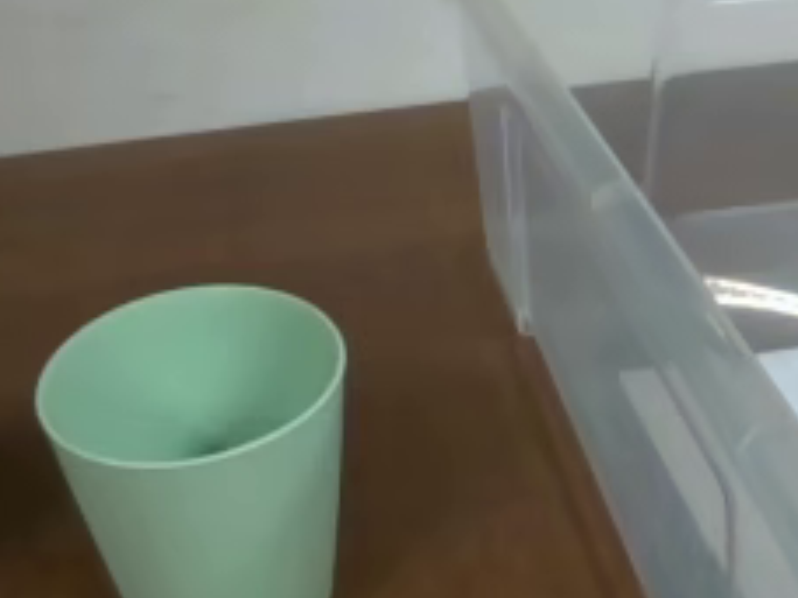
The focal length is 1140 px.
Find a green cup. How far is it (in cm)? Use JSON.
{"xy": [190, 386], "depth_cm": 33.0}
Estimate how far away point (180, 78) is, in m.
0.620
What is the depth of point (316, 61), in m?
0.621
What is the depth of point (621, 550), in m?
0.333
